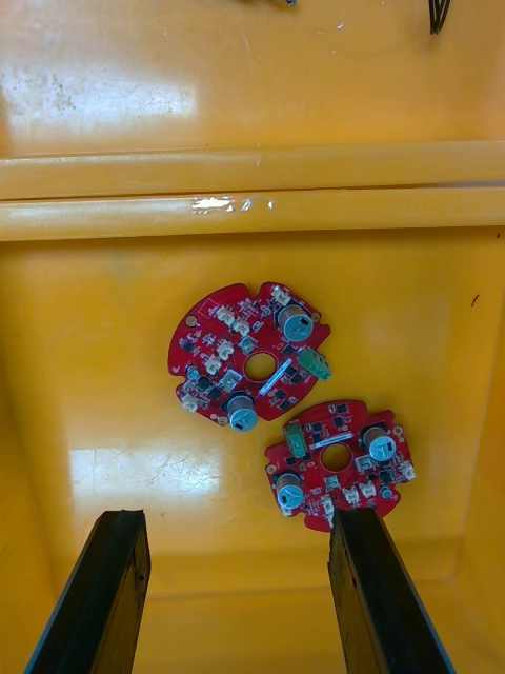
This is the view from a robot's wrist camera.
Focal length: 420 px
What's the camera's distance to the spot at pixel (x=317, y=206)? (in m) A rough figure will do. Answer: 0.16 meters
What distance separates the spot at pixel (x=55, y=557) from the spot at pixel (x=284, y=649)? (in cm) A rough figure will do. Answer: 17 centimeters
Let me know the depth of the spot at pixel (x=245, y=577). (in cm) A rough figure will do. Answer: 30 centimeters
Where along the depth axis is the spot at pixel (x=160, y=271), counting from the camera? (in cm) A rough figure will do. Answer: 23 centimeters
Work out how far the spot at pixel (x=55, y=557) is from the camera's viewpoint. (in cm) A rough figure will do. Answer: 29 centimeters
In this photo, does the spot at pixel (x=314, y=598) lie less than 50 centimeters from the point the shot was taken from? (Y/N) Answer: Y
